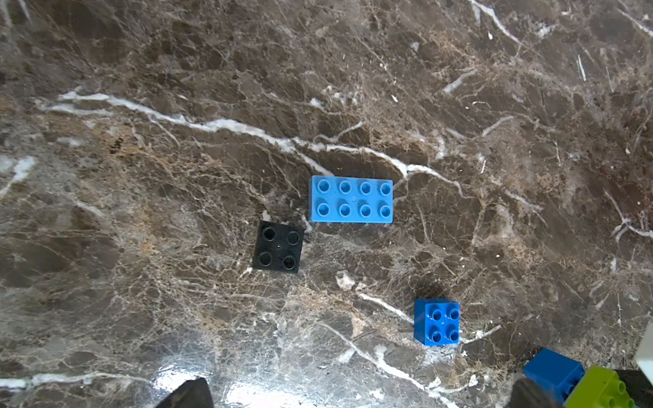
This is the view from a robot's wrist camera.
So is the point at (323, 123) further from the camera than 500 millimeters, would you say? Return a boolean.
False
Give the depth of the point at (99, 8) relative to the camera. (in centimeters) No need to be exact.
Roughly 23 centimeters.
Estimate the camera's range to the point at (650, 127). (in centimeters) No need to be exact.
Depth: 33 centimeters.
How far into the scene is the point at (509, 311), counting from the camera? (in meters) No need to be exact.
Depth: 0.27 meters.
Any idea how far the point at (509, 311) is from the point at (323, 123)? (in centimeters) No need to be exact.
24 centimeters or so.
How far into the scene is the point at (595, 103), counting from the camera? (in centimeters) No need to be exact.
Maybe 31 centimeters.
